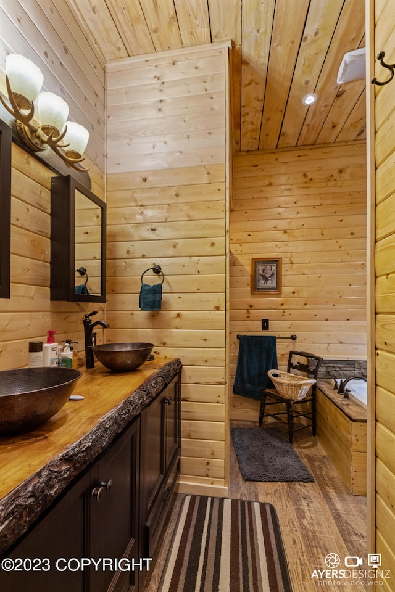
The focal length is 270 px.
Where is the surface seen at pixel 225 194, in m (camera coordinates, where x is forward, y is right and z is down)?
(1.89, 0.19, -0.70)

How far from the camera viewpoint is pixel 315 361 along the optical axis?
9.63ft

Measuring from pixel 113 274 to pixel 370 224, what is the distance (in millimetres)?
1630

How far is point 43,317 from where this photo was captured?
137 cm

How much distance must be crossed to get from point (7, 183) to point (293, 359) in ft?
9.65

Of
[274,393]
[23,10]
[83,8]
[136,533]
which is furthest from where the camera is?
[274,393]

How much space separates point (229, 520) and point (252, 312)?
78.0 inches

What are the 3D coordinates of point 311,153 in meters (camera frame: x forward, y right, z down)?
(3.13, 1.31, -1.63)

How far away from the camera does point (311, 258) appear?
10.2 feet

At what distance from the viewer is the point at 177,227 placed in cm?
195

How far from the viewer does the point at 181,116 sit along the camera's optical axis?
1.96 metres

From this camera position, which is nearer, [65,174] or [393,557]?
[393,557]

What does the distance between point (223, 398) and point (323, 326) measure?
173cm

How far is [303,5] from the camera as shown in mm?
1694

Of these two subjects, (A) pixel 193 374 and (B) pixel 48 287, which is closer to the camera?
(B) pixel 48 287

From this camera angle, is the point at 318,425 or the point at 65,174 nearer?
the point at 65,174

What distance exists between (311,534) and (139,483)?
1.17 meters

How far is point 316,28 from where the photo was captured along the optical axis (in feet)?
6.00

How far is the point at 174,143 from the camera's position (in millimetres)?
1970

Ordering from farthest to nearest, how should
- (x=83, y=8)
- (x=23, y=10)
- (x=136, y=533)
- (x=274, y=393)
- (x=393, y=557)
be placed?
1. (x=274, y=393)
2. (x=83, y=8)
3. (x=23, y=10)
4. (x=136, y=533)
5. (x=393, y=557)

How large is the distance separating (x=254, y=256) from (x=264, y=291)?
42 cm

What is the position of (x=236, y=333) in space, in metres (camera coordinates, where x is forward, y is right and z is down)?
(3.20, 0.45, 0.44)

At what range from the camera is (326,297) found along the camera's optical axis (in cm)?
305
